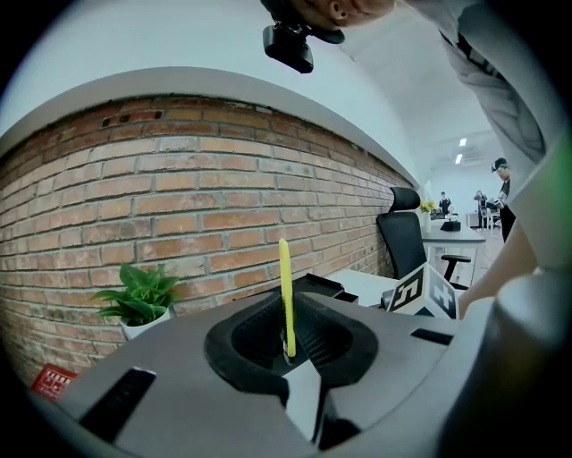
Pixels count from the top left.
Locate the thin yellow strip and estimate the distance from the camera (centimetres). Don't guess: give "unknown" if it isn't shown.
(284,291), 10.3 centimetres
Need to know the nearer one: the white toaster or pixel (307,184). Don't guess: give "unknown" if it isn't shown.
unknown
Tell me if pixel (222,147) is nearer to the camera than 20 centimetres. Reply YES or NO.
NO
